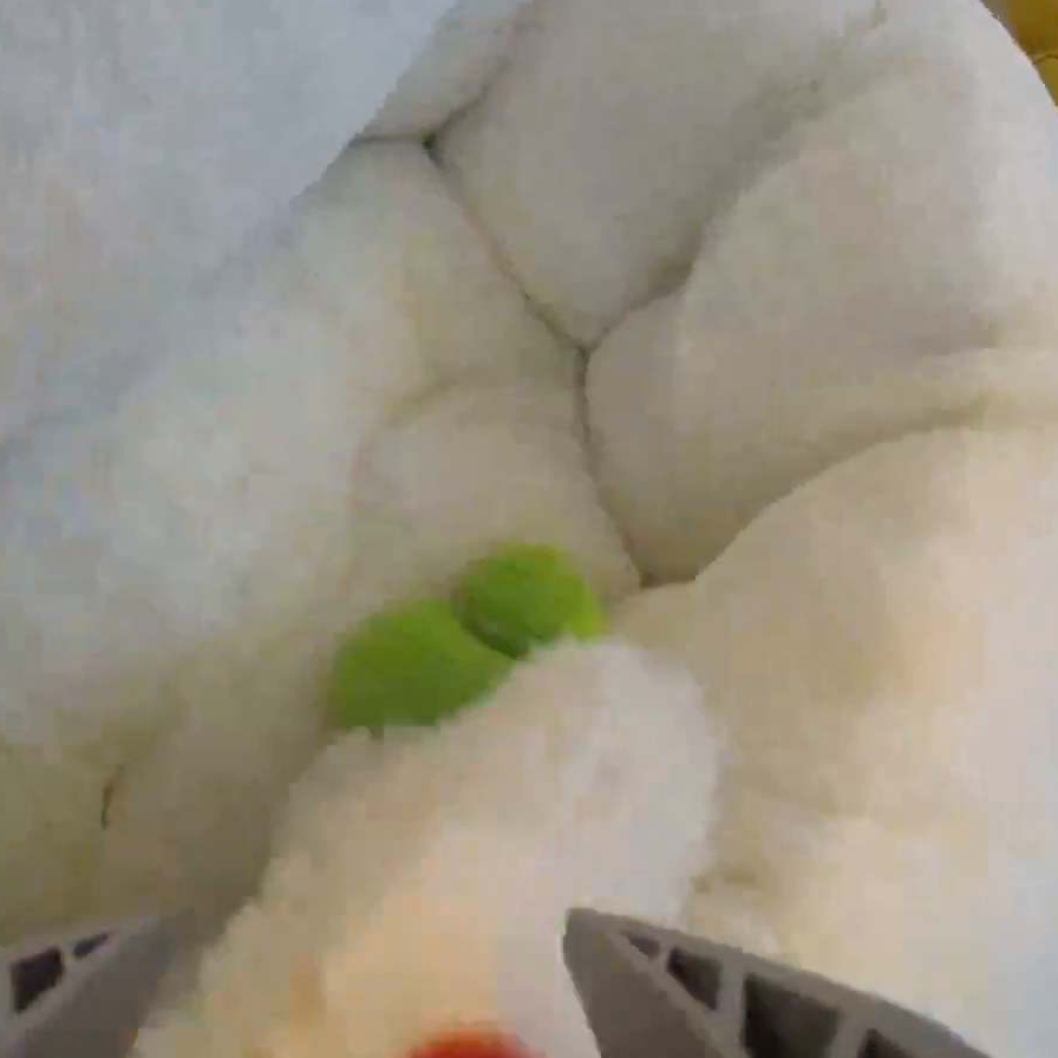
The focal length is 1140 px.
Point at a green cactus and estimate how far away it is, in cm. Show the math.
Position in the image: (468, 653)
Edge pixels: (327, 710), (581, 577)
Apparent size = √((581 − 327)² + (710 − 577)²) = 287 px
True size ≈ 7.2 cm
Distance from the camera = focal length × true size ÷ apparent size = 1140 × 7.2 ÷ 287 = 28.6 cm
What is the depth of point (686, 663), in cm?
25.6
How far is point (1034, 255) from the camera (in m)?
0.271
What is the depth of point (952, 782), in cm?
20.3
